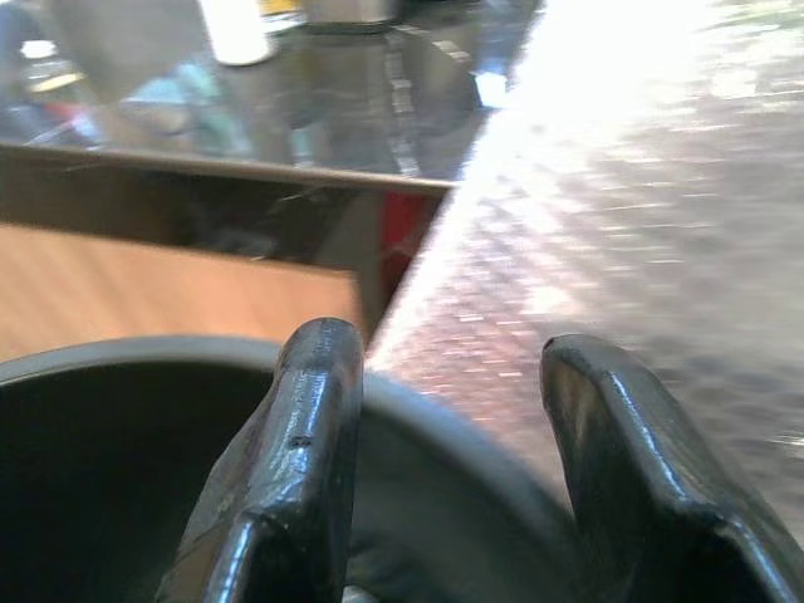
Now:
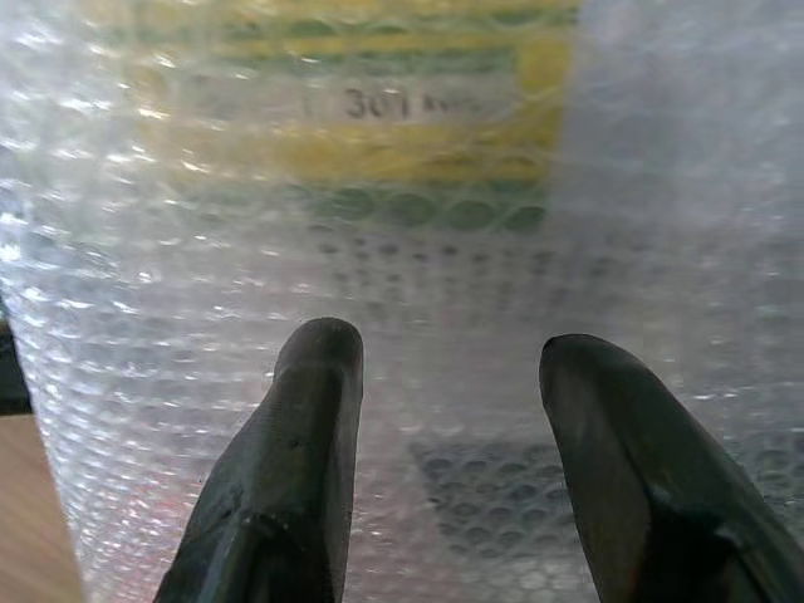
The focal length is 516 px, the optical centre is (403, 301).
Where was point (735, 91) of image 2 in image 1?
out of view
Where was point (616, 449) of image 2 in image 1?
on the gripper
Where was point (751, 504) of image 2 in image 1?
on the gripper
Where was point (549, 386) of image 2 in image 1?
on the gripper
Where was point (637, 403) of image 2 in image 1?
on the gripper
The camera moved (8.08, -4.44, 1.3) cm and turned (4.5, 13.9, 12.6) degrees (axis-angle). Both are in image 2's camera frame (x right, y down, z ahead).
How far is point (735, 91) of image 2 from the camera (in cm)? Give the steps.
Same point in image 1: out of view, so can't triangulate
Depth by eye ≈ 8.6 cm
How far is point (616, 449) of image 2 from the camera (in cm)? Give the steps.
Same point in image 1: it moves with the camera, so can't triangulate
Depth by eye ≈ 6.6 cm
